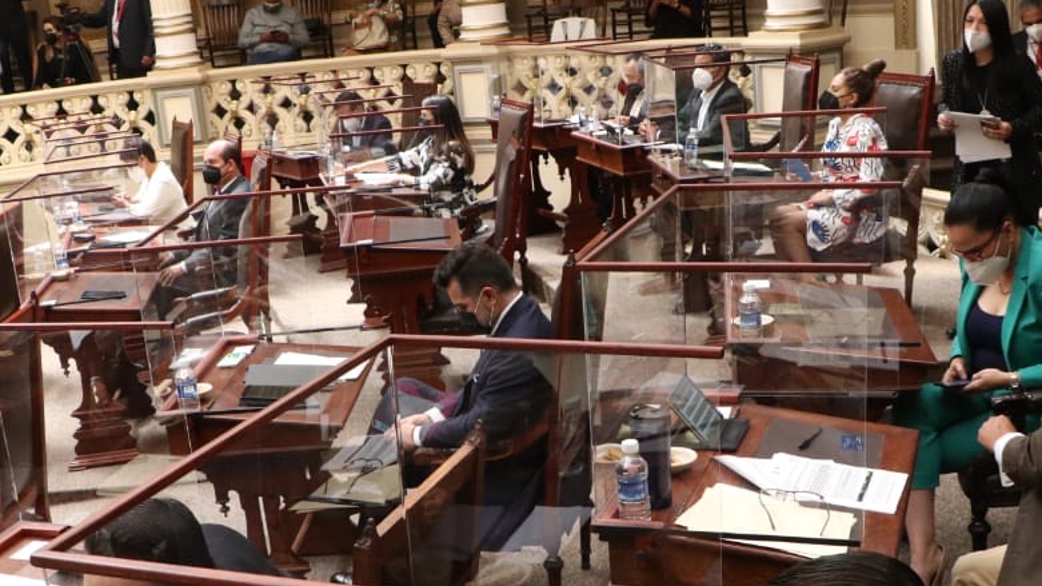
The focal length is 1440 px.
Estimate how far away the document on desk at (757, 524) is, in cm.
307.4
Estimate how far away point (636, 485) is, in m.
3.180
